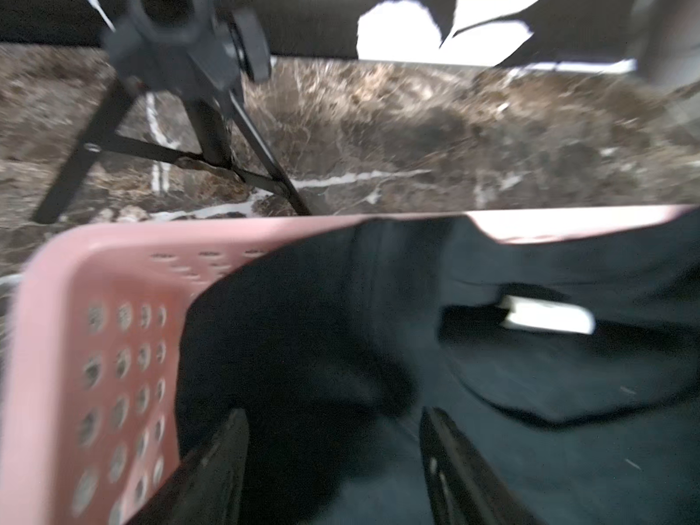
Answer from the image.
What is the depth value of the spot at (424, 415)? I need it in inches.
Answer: About 3.7 in
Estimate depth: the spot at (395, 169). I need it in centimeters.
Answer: About 19.8 cm
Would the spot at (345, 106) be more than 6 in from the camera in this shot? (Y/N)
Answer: Y
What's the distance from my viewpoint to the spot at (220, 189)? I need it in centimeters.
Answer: About 16.8 cm
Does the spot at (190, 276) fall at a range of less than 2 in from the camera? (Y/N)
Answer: N
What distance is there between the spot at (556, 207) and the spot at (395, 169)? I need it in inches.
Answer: About 4.9 in
